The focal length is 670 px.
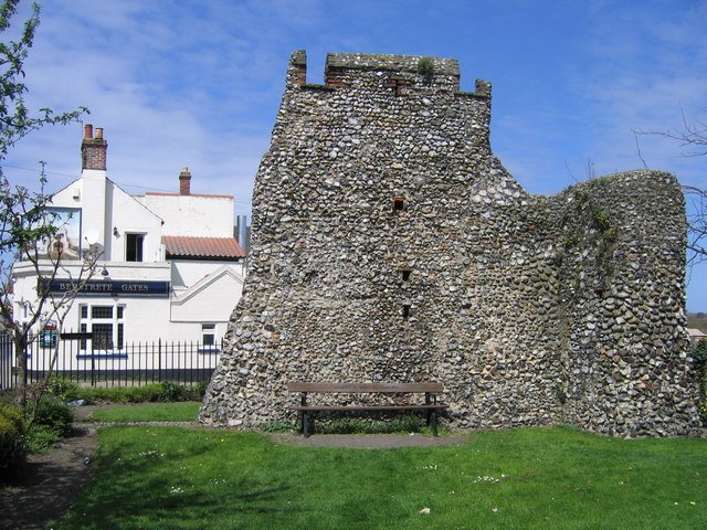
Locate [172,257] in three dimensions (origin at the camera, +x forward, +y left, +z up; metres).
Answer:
(29.97, 8.14, 0.32)

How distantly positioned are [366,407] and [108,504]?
5220 mm

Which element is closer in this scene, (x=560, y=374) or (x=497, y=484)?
(x=497, y=484)

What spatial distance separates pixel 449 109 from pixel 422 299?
3.96 m

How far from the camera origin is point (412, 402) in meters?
12.9

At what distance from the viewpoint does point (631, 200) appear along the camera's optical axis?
12250mm

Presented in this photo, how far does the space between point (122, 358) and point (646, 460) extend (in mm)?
18860

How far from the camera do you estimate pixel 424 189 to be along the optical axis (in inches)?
528

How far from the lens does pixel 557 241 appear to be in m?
13.5

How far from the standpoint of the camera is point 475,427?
1280cm

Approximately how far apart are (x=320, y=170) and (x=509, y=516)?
7.68 m

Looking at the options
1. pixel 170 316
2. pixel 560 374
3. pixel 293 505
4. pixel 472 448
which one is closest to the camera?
pixel 293 505

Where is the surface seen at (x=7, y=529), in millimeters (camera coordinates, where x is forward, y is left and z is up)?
(7285, 3794, -2898)

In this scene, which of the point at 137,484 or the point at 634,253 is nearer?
the point at 137,484

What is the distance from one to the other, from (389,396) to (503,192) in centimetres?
474

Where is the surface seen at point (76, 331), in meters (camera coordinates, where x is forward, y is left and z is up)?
(23.73, 9.88, -2.39)

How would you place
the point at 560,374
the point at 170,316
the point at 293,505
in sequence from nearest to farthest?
1. the point at 293,505
2. the point at 560,374
3. the point at 170,316

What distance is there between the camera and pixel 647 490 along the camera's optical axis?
8.41 m

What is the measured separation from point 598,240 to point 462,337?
3165 millimetres

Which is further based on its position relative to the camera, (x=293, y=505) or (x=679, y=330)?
(x=679, y=330)

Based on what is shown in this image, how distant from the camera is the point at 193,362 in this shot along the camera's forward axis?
24797 millimetres

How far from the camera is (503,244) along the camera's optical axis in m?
13.4

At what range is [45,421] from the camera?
466 inches
